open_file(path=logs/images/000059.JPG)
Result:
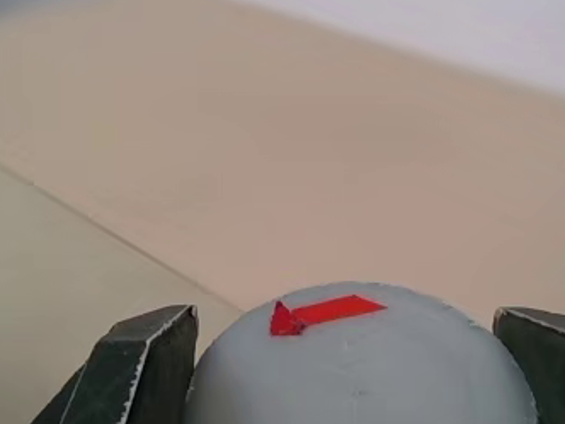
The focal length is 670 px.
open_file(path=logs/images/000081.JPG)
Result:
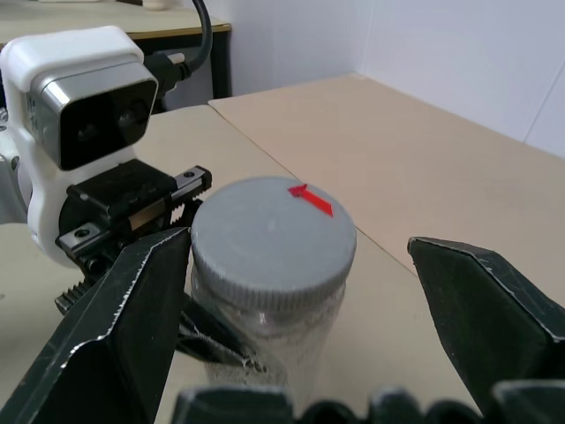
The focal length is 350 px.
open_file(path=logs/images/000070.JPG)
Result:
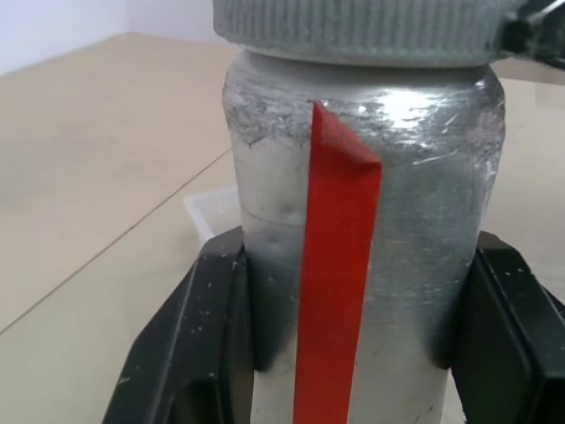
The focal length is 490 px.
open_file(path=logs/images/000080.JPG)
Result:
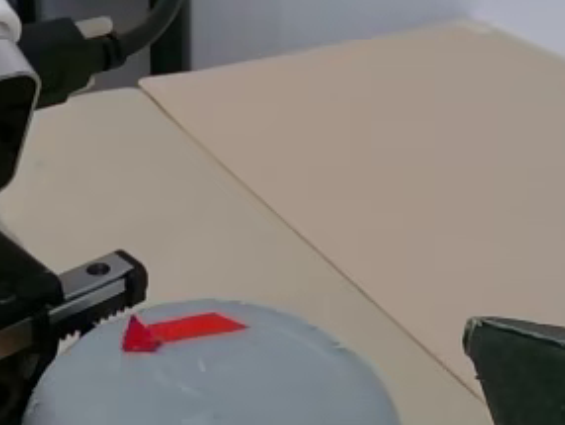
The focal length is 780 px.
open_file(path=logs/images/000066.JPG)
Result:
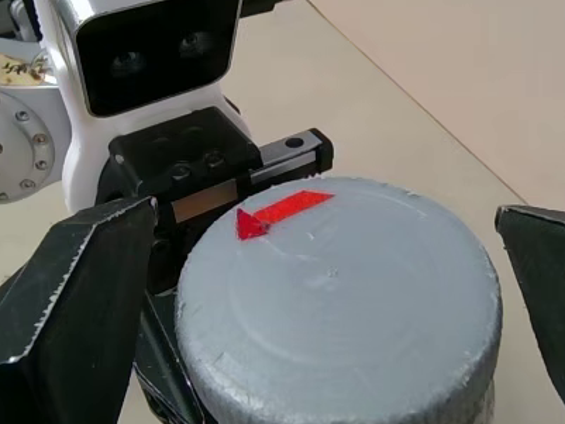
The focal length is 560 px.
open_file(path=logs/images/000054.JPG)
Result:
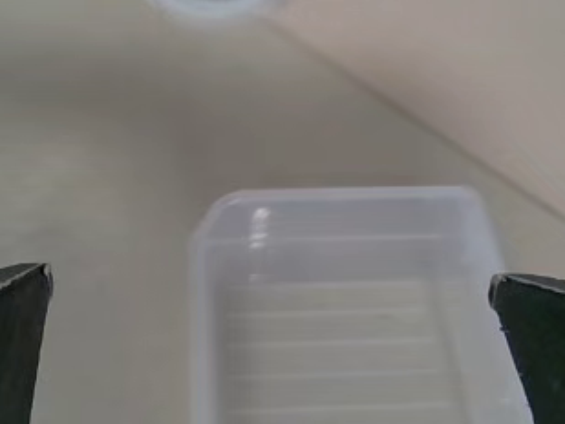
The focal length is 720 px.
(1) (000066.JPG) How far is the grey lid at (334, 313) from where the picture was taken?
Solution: roughly 0.081 meters
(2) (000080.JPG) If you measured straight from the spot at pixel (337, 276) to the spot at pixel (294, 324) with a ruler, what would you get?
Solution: roughly 0.356 meters
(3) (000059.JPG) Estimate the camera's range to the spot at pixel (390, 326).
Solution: roughly 0.095 meters
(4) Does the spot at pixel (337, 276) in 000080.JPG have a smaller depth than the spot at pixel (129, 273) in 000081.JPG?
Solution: nope
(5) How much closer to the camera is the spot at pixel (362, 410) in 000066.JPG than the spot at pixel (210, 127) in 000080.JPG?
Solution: 0.559 meters
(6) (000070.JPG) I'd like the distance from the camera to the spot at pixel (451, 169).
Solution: roughly 0.063 meters
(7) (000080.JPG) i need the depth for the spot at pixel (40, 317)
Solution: roughly 0.165 meters
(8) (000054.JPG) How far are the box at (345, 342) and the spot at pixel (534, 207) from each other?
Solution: roughly 0.119 meters
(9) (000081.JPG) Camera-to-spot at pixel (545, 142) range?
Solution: roughly 0.570 meters
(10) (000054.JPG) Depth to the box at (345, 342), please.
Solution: roughly 0.279 meters
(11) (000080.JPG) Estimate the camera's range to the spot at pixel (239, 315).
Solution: roughly 0.113 meters
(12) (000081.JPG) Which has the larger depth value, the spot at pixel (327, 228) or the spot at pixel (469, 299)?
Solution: the spot at pixel (327, 228)
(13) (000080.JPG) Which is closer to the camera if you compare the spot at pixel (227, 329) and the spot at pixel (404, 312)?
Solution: the spot at pixel (227, 329)
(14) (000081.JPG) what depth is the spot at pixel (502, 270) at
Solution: roughly 0.069 meters
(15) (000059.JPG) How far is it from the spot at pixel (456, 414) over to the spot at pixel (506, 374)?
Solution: roughly 0.012 meters
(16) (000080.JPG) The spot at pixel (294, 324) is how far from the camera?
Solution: roughly 0.110 meters
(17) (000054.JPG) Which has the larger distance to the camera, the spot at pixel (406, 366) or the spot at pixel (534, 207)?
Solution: the spot at pixel (534, 207)
